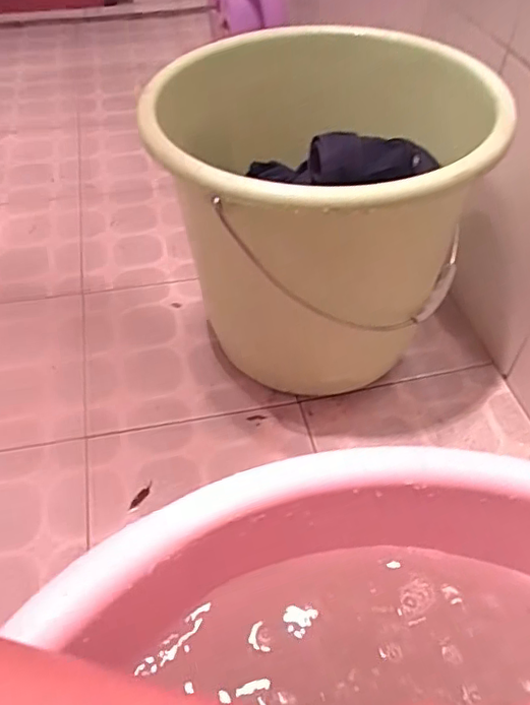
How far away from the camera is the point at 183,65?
0.607 meters

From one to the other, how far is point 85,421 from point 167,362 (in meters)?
0.122

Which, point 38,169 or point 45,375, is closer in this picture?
point 45,375

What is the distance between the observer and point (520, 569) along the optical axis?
0.404 metres

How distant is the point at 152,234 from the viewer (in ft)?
2.922

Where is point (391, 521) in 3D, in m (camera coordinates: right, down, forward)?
(0.087, 0.116, 0.401)

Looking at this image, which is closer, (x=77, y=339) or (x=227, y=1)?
(x=77, y=339)

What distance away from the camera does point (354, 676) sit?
1.203 ft

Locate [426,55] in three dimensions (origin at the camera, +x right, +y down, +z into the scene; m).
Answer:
(0.166, -0.306, 0.610)

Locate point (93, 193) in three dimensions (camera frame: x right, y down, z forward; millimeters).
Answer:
(-282, -260, 962)

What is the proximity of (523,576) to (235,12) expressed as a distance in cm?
105.6

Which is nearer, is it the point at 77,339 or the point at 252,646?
the point at 252,646

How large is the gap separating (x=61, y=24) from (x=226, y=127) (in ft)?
3.431

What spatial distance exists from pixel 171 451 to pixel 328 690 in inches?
13.03

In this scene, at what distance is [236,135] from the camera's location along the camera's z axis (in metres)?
0.665

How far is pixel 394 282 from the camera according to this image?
0.554 metres

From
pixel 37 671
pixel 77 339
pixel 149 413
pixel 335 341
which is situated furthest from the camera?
pixel 77 339

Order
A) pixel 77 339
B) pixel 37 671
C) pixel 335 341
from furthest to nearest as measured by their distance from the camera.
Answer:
1. pixel 77 339
2. pixel 335 341
3. pixel 37 671

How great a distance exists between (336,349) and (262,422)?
0.423 feet

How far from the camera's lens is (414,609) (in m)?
0.391

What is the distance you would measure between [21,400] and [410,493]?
483 mm

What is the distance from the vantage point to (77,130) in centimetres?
110.7

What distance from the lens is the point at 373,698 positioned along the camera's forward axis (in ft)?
1.186
